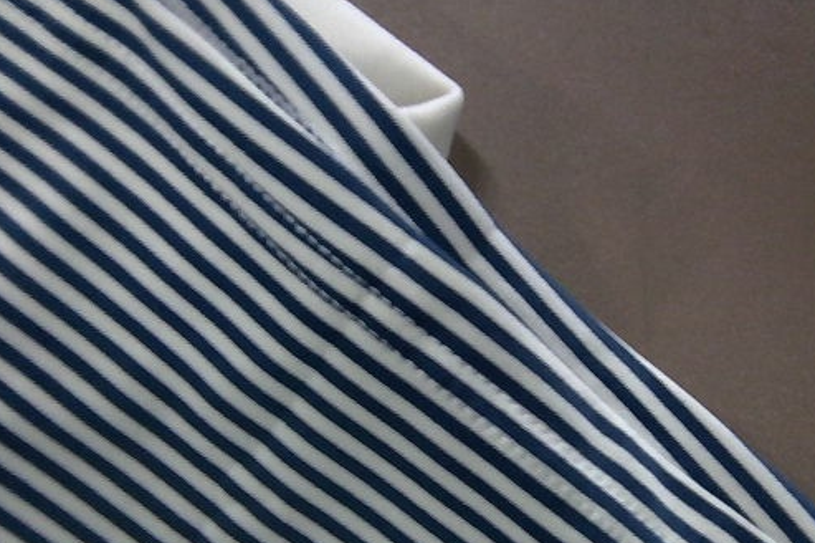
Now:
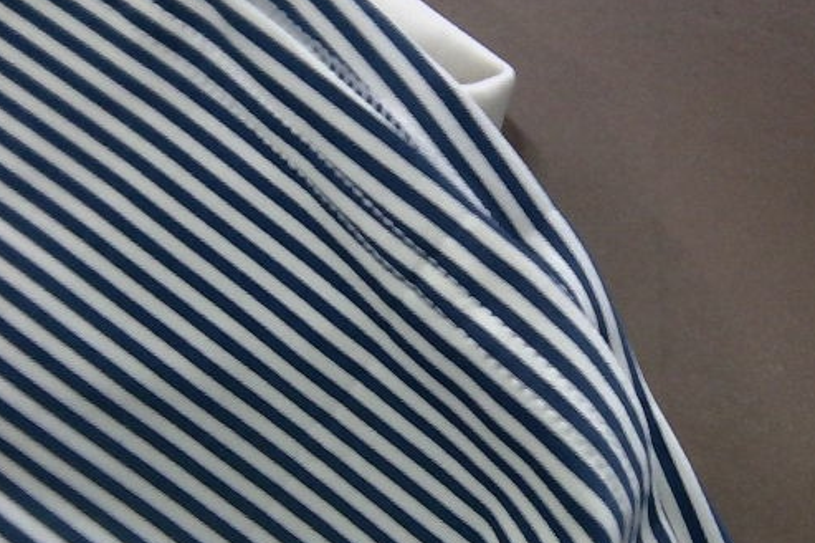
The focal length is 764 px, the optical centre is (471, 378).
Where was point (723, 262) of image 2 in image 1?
[713, 302]
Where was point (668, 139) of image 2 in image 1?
[653, 169]
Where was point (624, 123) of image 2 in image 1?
[604, 152]
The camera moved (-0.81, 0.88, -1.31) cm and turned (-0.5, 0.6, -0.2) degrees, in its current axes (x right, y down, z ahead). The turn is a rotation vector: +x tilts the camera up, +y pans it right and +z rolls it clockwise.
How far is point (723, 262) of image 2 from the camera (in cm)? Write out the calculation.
Match in image 1: (713, 302)
Lens distortion: small
With the camera's turn undone = (713, 302) rotated by (0.5, -0.6, 0.2) degrees = (705, 296)
Disparity in y = 296 - 262 = 34 px
Pixels from centre = 296 - 378 = -82 px
Depth = (focal length * move down - pixels from centre * move ahead) / disparity = (764 * 0.88 - (-82) * (-1.31)) / 34 = (672.32 - 107.42) / 34 = 564.9 / 34 = 16.6 cm
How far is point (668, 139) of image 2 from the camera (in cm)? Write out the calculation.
Match in image 1: (653, 169)
Lens distortion: small
With the camera's turn undone = (653, 169) rotated by (0.5, -0.6, 0.2) degrees = (646, 163)
Disparity in y = 163 - 139 = 24 px
Pixels from centre = 163 - 378 = -215 px
Depth = (focal length * move down - pixels from centre * move ahead) / disparity = (764 * 0.88 - (-215) * (-1.31)) / 24 = (672.32 - 281.65) / 24 = 390.67 / 24 = 16.3 cm
